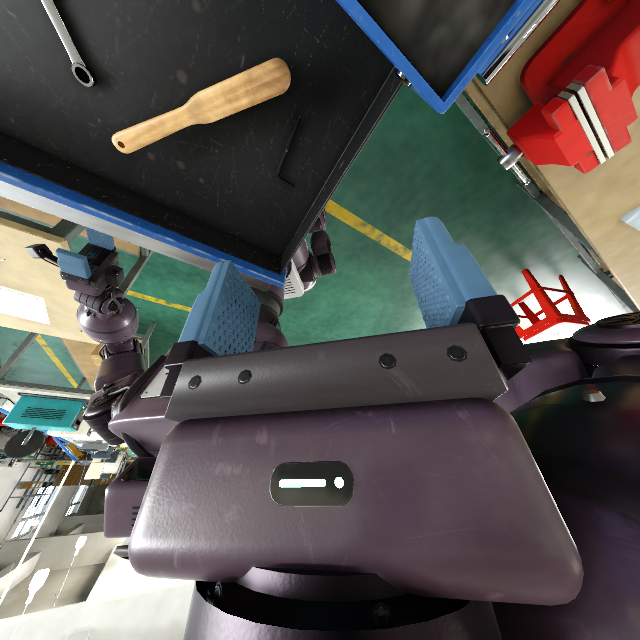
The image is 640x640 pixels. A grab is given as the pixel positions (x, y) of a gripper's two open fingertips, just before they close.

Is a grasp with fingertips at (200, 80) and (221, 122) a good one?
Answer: Yes

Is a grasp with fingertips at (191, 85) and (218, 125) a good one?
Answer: Yes

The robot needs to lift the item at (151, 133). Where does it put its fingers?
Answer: [[187, 82], [212, 129]]

